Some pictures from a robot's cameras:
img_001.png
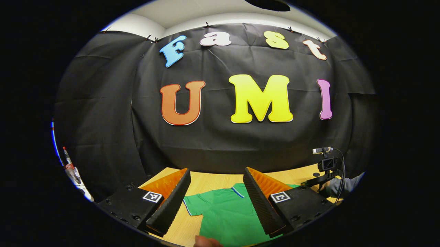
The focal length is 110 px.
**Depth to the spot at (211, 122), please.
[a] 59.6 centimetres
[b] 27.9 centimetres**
a

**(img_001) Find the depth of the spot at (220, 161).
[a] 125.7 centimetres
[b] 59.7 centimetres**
b

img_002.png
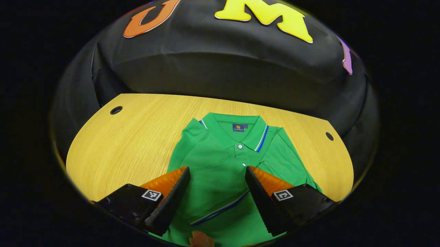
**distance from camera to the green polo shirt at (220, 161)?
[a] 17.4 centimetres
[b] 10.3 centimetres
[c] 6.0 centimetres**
a

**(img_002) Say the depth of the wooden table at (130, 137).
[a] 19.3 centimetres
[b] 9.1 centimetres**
a

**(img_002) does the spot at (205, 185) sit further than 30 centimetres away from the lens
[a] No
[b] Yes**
a

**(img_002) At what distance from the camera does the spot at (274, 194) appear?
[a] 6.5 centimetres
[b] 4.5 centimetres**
a

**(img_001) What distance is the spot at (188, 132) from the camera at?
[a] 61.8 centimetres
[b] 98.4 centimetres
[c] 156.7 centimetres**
a

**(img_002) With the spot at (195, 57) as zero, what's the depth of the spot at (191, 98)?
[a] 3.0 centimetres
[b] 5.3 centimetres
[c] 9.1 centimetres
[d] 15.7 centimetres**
c

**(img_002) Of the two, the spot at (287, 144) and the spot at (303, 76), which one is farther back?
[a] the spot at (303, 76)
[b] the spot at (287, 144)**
a

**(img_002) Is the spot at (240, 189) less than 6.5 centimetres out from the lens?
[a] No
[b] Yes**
a

